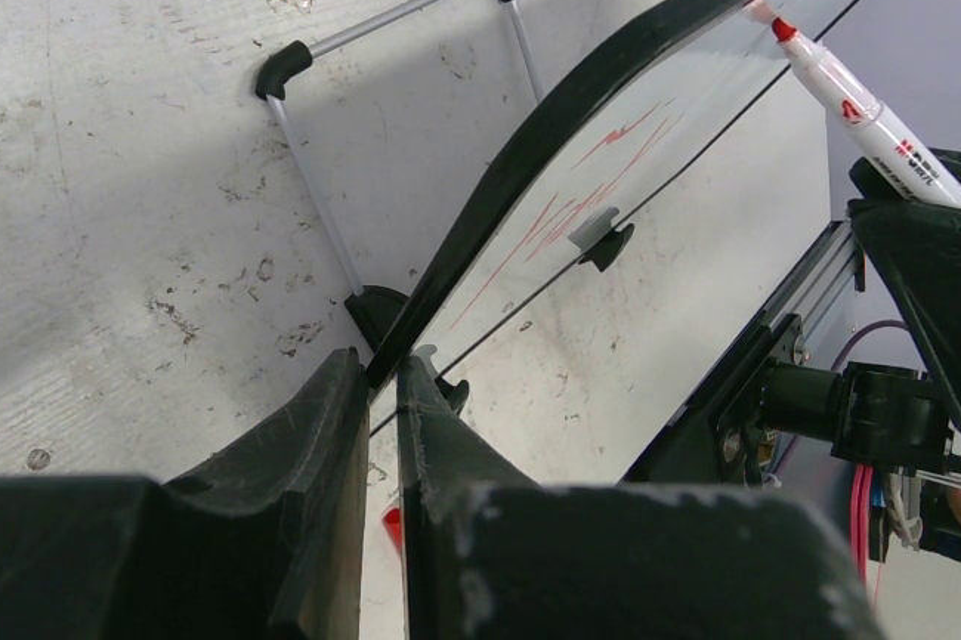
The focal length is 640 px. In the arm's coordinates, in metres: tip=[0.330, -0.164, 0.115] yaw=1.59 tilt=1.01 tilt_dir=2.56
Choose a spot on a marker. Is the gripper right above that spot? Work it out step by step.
Marker: at (895, 151)
Spot straight below the gripper: (191, 316)
Error right in the picture ≈ 0.094 m
Error up in the picture ≈ 0.050 m
Picture right, in the arm's axes = (cos(yaw), sin(yaw)) = (cos(1.59), sin(1.59)) = (-0.019, 1.000)
Picture up, in the arm's axes = (-sin(yaw), cos(yaw)) = (-1.000, -0.019)
Move = error right × picture right + error up × picture up = 0.094 × (-0.019, 1.000) + 0.050 × (-1.000, -0.019) = (-0.052, 0.093) m
Goal = tip + move = (0.330, -0.164) + (-0.052, 0.093) = (0.278, -0.071) m
Length of the move = √((-0.052)² + 0.093²) = 0.107 m
Lined up (within 0.02 m)? 0.107 ≥ 0.02, so no
